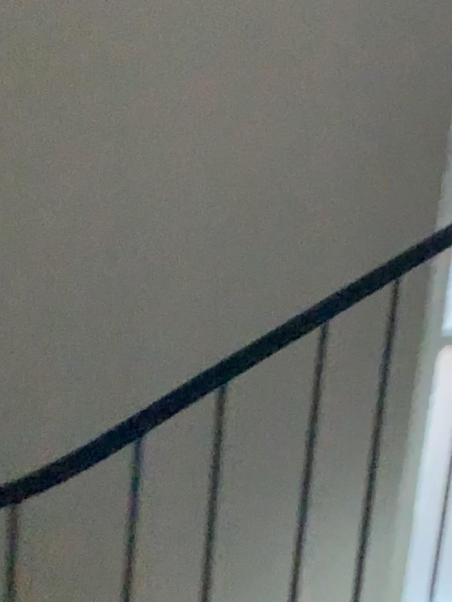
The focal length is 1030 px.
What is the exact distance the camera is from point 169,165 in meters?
1.83

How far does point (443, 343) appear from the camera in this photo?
1.86 metres

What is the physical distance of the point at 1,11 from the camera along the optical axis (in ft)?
5.45

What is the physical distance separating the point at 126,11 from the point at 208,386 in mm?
669

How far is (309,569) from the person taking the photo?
7.02 feet

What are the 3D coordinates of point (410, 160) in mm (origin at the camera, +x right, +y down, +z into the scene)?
(356, -270, 1996)

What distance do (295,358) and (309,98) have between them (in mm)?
488

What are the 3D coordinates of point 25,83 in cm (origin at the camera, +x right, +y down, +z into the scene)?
(-33, -35, 170)

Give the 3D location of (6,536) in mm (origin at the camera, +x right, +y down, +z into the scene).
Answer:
(-402, 430, 1878)

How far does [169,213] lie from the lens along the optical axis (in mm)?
1849

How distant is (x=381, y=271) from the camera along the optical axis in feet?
5.66

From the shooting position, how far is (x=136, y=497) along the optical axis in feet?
6.43

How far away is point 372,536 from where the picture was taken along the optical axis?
86.5 inches

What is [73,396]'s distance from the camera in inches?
73.4
